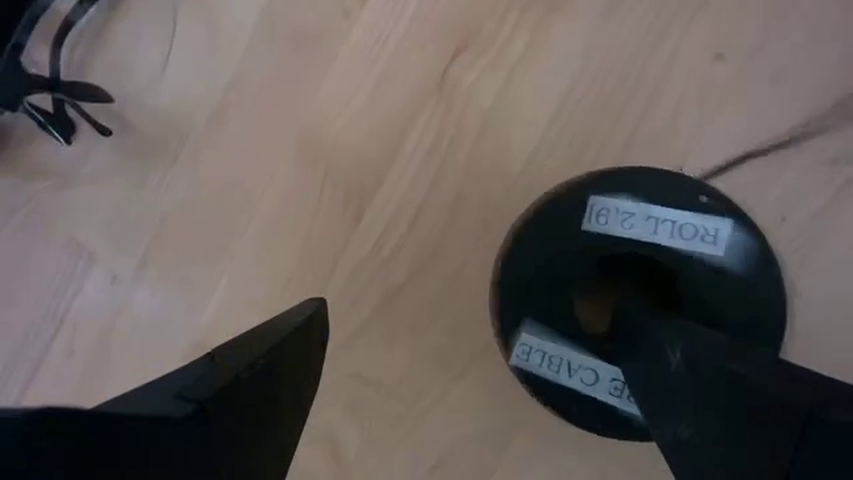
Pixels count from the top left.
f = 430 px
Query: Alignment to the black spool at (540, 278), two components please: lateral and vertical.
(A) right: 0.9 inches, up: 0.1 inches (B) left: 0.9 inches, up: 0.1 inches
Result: (A) right: 0.9 inches, up: 0.1 inches
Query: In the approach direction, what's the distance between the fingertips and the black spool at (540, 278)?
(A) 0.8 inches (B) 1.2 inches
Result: (A) 0.8 inches
